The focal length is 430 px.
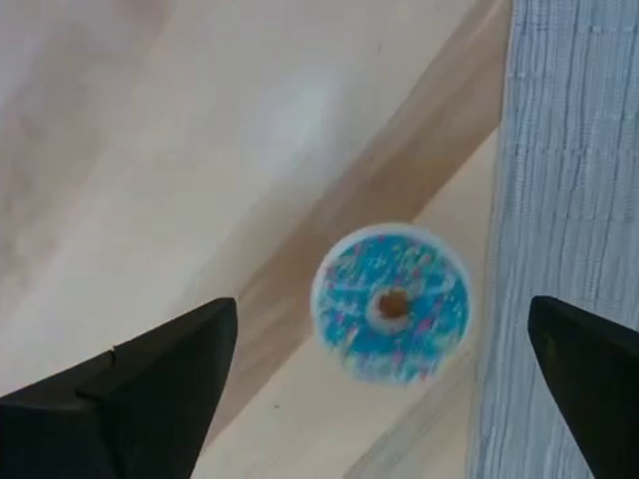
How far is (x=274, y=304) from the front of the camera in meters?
0.152

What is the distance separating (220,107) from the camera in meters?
0.144

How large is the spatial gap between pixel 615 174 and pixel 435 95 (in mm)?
61

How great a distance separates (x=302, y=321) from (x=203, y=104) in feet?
0.264

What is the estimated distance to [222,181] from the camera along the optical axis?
148 mm

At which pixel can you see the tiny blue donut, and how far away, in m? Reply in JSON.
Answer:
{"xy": [392, 302], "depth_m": 0.129}

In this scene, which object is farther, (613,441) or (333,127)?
(333,127)

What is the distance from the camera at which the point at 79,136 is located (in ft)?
0.504

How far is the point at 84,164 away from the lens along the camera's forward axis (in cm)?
15.5

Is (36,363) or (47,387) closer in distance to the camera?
(47,387)

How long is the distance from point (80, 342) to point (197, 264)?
2.23 inches

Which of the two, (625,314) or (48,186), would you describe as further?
(48,186)

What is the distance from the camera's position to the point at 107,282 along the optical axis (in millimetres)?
160

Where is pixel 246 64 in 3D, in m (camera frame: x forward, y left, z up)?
(0.141, 0.023, 0.056)

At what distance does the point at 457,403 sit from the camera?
0.478 ft

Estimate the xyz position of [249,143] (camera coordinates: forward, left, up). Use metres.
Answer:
(0.145, 0.023, 0.032)

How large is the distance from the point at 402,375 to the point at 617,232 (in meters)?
0.081

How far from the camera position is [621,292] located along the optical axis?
131mm
